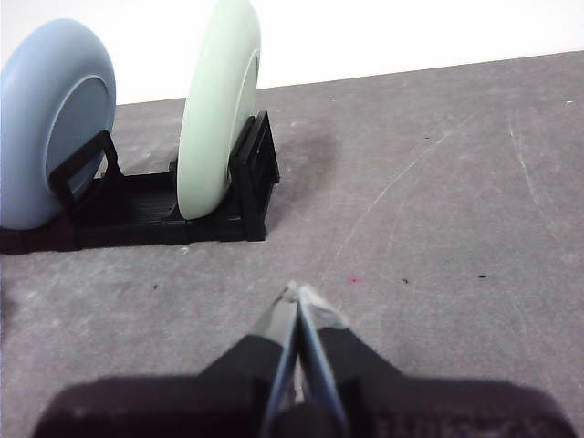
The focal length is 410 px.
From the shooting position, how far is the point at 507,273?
29.3cm

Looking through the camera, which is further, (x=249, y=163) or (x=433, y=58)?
(x=433, y=58)

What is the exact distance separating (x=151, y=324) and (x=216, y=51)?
7.75 inches

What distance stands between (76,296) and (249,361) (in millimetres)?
308

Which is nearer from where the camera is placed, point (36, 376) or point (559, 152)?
point (36, 376)

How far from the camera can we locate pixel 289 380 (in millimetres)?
104

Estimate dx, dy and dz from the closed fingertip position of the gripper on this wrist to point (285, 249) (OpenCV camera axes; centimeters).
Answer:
(-1.2, 0.2, 21.8)

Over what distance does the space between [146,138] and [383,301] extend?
1.581 ft

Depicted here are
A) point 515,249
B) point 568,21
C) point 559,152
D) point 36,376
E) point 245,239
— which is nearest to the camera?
point 36,376

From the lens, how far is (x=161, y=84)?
774 millimetres

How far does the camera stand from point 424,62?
716mm

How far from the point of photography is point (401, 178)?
0.423m

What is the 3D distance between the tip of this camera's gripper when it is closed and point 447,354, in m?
0.153

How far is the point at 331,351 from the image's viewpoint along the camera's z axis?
0.088m

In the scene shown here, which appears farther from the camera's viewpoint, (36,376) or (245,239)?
(245,239)

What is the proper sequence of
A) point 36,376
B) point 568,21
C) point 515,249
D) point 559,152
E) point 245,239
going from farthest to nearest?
1. point 568,21
2. point 559,152
3. point 245,239
4. point 515,249
5. point 36,376

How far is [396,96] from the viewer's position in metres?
0.624

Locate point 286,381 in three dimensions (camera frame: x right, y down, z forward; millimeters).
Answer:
(-3, 40, 99)

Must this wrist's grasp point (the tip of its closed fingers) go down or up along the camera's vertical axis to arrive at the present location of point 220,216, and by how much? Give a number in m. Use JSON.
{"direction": "up", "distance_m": 0.027}

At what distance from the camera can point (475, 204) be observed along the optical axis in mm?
366

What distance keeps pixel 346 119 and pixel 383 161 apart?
0.477ft

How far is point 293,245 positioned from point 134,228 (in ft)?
0.487

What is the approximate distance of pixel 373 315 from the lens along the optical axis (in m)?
0.279

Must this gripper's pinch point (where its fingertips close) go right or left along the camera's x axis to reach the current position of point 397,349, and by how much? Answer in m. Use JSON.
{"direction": "right", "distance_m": 0.060}

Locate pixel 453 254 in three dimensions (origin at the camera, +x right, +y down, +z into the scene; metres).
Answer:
(0.118, 0.028, 0.317)

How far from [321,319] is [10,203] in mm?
334

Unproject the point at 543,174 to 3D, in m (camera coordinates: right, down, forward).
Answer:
(0.231, -0.041, 0.392)
